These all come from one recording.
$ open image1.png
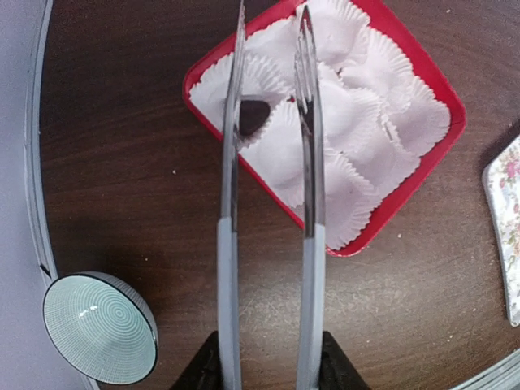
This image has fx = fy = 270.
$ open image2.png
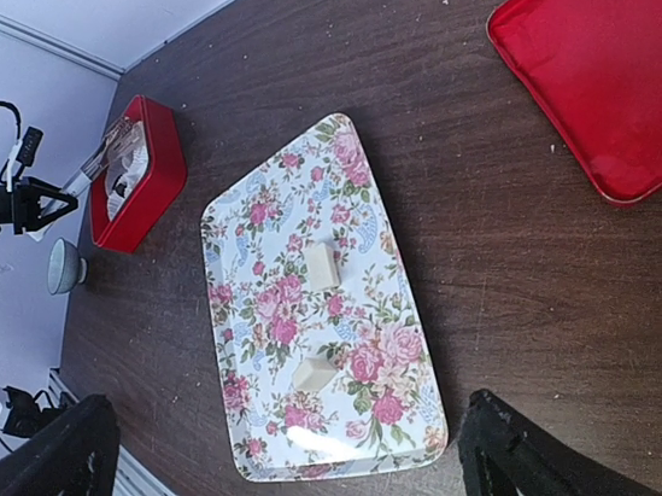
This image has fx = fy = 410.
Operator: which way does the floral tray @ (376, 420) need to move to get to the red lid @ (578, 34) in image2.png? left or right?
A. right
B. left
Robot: A. right
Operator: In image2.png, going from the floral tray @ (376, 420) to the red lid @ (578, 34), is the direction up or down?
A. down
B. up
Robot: B. up
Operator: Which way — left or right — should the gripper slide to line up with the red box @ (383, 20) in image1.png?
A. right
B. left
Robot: A. right
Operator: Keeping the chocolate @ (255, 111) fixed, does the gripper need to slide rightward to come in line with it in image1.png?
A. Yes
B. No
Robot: B. No
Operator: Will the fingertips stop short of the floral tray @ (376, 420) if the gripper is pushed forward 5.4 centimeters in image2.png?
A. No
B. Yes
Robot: B. Yes
